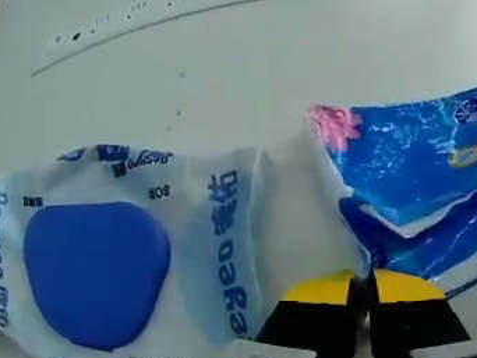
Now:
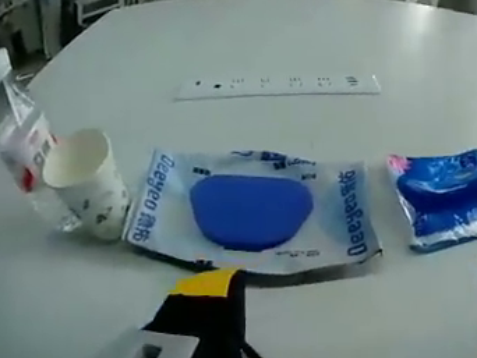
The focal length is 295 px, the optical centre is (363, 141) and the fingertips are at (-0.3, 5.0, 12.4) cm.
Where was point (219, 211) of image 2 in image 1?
[52, 278]
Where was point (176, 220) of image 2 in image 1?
[23, 293]
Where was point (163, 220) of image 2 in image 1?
[14, 293]
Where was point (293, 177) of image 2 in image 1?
[137, 197]
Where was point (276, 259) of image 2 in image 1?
out of view
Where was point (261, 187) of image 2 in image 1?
[92, 226]
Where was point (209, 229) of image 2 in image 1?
[48, 310]
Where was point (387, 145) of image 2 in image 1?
[313, 88]
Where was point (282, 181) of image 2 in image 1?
[121, 209]
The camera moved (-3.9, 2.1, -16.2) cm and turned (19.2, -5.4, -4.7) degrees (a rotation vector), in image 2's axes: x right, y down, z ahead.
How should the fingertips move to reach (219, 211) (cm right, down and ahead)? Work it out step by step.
Same point in image 1: (52, 278)
Lens distortion: too large to triangulate
Depth ≈ 22.1 cm
Right of the camera ≈ -12.0 cm
Down from the camera ≈ 5.8 cm
From the fingertips = (right, down, depth) − fingertips = (-12.0, 5.8, 22.1) − (-0.3, 5.0, 12.4) = (-11.7, 0.8, 9.7) cm
If I closed now, would that point be between the fingertips? no
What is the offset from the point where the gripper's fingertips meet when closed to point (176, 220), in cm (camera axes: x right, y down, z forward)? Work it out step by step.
Same point in image 1: (23, 293)
Lens distortion: too large to triangulate
Depth ≈ 20.6 cm
Right of the camera ≈ -15.8 cm
Down from the camera ≈ 6.7 cm
From the fingertips = (right, down, depth) − fingertips = (-15.8, 6.7, 20.6) − (-0.3, 5.0, 12.4) = (-15.5, 1.7, 8.2) cm
If I closed now, would that point be between the fingertips? no
